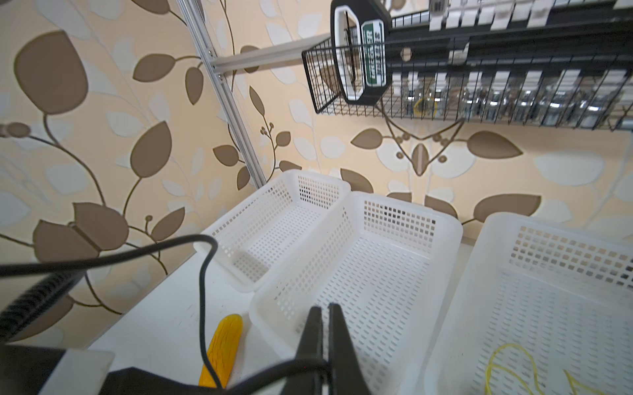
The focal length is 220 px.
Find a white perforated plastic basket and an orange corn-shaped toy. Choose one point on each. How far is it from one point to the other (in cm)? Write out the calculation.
White perforated plastic basket: pixel (374, 261), depth ≈ 50.4 cm
Orange corn-shaped toy: pixel (225, 342), depth ≈ 40.2 cm
Offset across the image ≈ 31.4 cm
Depth offset = 50.4 − 40.2 = 10.2 cm
Straight-line distance = √(offset across the image² + depth offset²) = √(31.4² + 10.2²) = 33.0 cm
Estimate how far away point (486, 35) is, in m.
0.213
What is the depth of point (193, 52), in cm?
63.4
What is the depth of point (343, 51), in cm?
30.2
